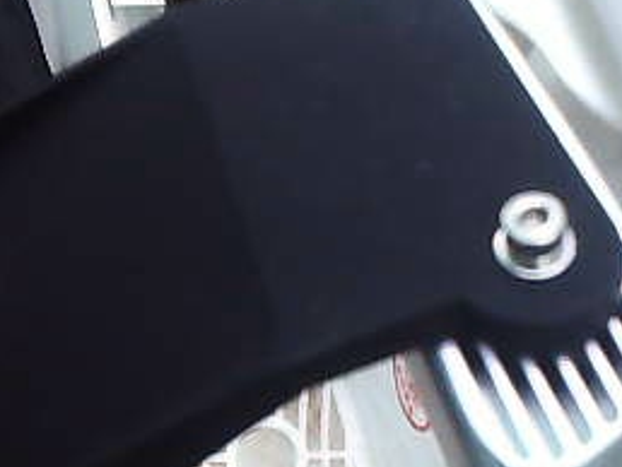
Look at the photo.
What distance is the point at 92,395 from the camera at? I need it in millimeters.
Maybe 101 millimetres.
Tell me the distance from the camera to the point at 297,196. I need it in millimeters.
That's 100 millimetres.
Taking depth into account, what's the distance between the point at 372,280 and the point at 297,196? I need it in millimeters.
About 12 millimetres.
